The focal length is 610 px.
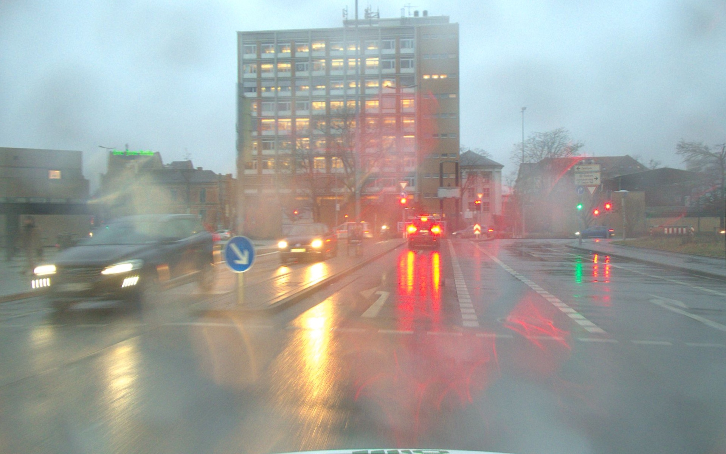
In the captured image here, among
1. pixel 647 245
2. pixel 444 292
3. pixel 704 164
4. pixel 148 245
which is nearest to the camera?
pixel 148 245

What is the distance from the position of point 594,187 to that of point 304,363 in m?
35.6

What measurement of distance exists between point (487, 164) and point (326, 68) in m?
41.1

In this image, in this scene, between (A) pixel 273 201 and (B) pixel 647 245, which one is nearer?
(A) pixel 273 201

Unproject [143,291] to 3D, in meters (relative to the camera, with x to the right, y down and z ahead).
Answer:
(-3.81, 1.09, 10.33)

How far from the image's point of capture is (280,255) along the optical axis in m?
10.4

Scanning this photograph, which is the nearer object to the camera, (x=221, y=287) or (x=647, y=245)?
(x=221, y=287)

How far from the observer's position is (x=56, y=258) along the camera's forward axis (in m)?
10.4

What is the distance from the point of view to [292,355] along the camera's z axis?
1017 cm

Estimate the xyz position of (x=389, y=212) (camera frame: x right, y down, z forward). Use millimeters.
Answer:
(1703, -839, 51404)

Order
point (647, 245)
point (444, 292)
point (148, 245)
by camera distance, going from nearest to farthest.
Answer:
point (148, 245) → point (647, 245) → point (444, 292)

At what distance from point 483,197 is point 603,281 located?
1465 cm

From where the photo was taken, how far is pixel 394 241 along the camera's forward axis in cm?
5136

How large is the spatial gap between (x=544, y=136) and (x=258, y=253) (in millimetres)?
35381

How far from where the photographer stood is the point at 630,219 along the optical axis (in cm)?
4073

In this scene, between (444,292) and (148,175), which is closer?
(148,175)

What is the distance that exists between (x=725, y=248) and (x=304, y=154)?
80.3 feet

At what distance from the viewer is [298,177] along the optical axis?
10423mm

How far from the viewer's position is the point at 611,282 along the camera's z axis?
4111cm

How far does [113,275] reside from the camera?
10.6 m

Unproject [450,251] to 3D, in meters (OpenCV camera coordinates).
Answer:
(6.81, 2.27, 50.79)

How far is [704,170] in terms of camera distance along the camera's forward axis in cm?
5661

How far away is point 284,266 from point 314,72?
125 inches
